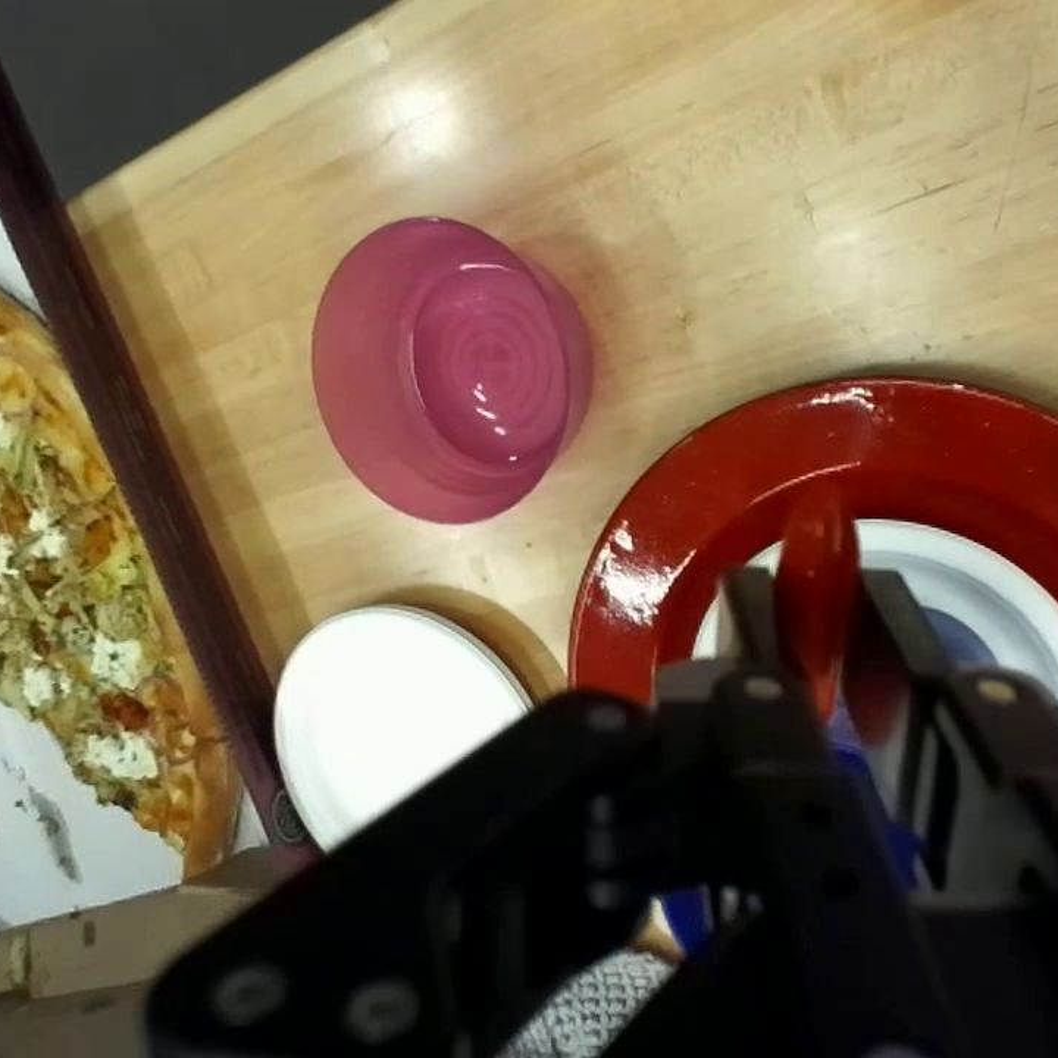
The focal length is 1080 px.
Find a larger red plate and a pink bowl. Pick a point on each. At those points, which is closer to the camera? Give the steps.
Larger red plate: at (949, 457), depth ≈ 37.0 cm
Pink bowl: at (453, 354), depth ≈ 45.6 cm
Comparison: 37.0 < 45.6
Closer to the camera: larger red plate
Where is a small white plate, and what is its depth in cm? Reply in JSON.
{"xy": [400, 692], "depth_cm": 50.8}
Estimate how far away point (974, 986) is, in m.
0.09
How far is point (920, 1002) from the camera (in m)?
0.07
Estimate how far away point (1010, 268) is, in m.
0.36
